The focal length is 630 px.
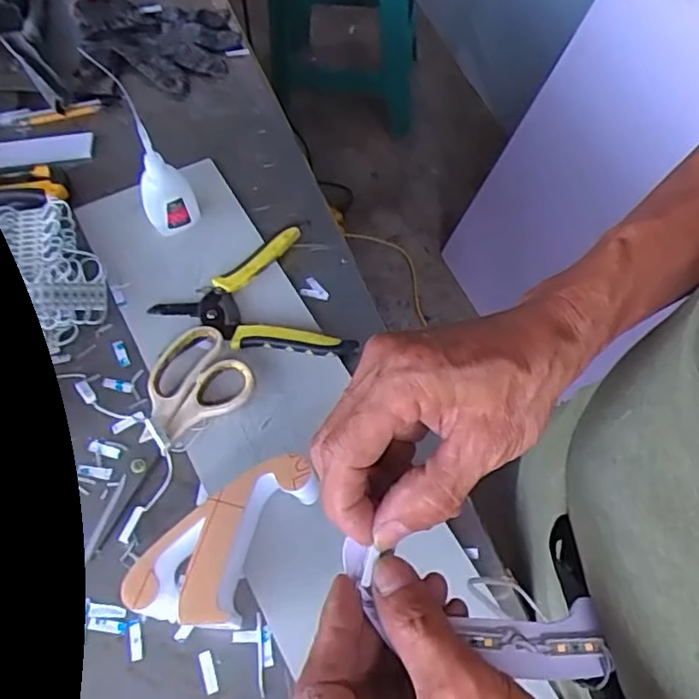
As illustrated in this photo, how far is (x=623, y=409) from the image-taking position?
0.277 m

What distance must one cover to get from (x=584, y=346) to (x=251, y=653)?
0.302m

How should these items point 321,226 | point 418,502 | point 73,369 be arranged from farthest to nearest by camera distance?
point 321,226 > point 73,369 > point 418,502

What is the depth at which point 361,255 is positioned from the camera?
1.492 meters

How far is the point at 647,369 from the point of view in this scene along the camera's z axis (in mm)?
279

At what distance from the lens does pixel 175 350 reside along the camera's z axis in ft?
1.690

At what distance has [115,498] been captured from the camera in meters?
0.469

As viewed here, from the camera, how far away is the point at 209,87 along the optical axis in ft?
2.284

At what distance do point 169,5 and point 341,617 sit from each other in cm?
73.3

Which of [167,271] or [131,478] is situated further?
[167,271]

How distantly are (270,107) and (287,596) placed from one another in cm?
48.3

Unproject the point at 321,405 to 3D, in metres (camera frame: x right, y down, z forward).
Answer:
(-0.022, 0.044, 0.504)

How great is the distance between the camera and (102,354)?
1.752ft

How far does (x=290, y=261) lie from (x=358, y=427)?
0.348m

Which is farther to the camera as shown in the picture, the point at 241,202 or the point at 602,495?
the point at 241,202

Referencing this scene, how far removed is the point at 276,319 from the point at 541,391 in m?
0.318

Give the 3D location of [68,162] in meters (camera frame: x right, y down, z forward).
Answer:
(-0.272, -0.182, 0.628)

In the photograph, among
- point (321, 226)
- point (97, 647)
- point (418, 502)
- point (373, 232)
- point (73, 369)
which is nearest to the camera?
point (418, 502)

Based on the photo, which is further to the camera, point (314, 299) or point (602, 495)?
point (314, 299)

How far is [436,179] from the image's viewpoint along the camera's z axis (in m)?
1.628

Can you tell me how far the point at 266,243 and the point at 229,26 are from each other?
1.065ft

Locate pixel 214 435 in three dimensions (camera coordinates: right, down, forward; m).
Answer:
(-0.103, 0.066, 0.492)

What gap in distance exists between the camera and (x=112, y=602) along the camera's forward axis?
43.9 centimetres
